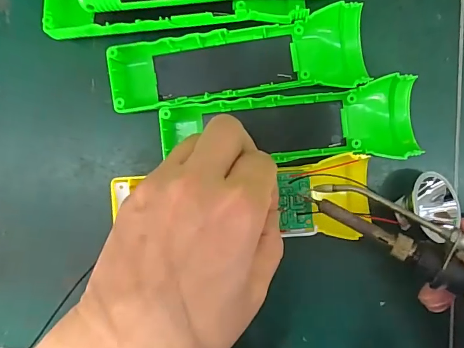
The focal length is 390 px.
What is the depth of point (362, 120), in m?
0.24
